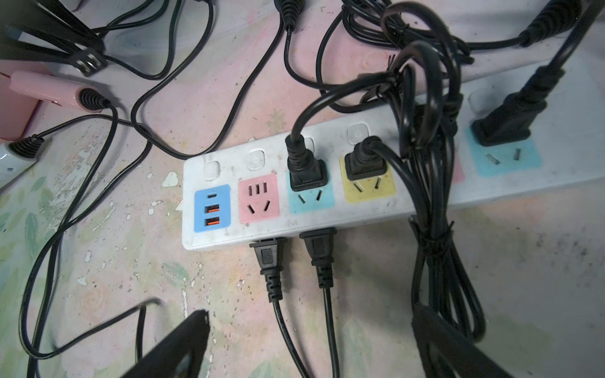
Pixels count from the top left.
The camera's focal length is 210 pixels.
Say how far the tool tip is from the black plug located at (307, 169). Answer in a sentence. From the fingertips, the distance to the black plug located at (307, 169) comes to 0.079 m.
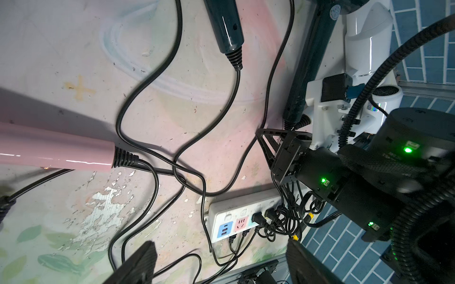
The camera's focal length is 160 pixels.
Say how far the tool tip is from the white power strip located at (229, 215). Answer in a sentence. From the fingertips, the distance to the white power strip comes to 0.235 m.
